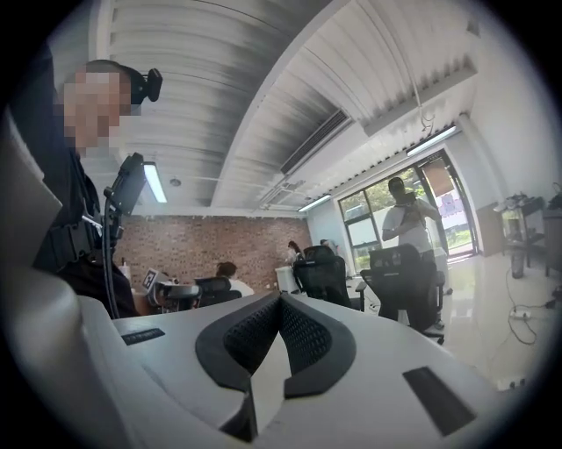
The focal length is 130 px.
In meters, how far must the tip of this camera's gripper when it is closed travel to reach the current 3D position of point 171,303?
0.435

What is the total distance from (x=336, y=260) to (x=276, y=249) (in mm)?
4568

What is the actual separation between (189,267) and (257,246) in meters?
2.678

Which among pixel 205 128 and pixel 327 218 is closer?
pixel 205 128

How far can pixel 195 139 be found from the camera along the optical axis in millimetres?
2167

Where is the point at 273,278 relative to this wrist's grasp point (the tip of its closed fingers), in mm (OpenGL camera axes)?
(-60, -2323, -5265)

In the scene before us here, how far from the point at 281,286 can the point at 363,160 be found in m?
5.726

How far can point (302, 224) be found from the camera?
710.4 centimetres

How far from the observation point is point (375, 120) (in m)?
2.153

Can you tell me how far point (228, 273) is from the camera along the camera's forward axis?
200.1cm

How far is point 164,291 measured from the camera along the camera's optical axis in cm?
31.3

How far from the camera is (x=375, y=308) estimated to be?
2.211 m

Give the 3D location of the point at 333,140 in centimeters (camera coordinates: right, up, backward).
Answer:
(117.1, 165.7, -228.5)

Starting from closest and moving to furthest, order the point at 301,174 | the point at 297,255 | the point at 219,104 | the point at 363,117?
the point at 219,104 < the point at 363,117 < the point at 301,174 < the point at 297,255

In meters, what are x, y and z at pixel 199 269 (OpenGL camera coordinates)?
(-2.547, -1.591, -3.988)

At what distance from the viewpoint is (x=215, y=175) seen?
3.436 meters

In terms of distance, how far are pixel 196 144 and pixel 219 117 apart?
82.0 cm

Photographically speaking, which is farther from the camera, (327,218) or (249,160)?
(327,218)

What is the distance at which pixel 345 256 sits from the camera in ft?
17.906

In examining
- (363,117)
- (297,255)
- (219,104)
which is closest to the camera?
(219,104)

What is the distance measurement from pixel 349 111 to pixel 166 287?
3533 mm

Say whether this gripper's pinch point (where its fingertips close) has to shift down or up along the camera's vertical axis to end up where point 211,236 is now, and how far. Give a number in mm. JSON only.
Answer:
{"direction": "down", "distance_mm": 440}

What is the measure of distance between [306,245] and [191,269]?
5.336m

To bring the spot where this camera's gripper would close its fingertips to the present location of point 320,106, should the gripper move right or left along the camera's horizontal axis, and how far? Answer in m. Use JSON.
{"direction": "right", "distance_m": 0.830}

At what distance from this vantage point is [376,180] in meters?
4.327

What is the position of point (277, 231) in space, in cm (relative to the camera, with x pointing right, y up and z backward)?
(12.9, -38.7, -611.4)

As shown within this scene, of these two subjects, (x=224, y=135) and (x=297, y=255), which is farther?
(x=297, y=255)
